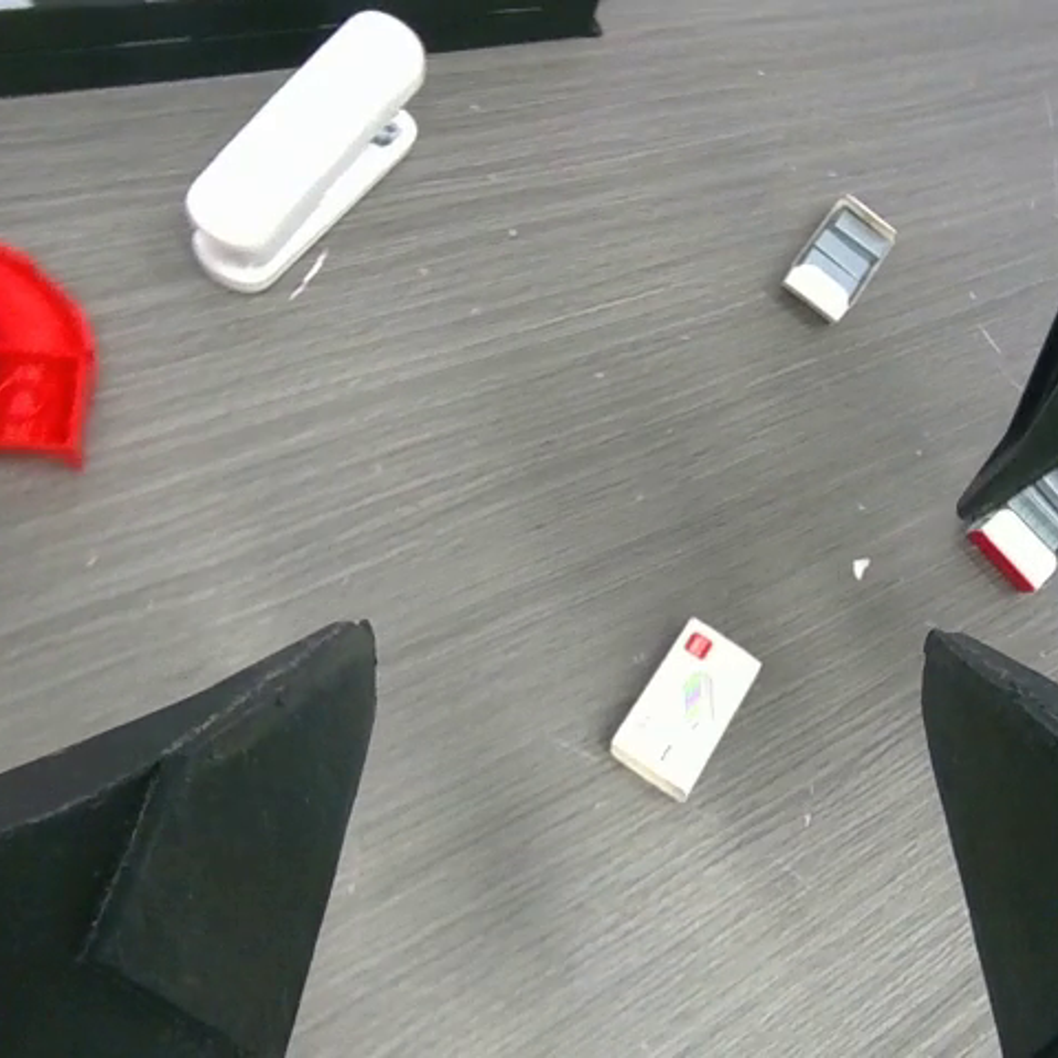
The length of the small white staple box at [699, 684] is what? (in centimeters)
Approx. 5.6 cm
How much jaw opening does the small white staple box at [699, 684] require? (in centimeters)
Approx. 3.0 cm
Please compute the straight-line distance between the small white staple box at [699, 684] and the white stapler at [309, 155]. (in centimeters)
Approx. 22.1 cm
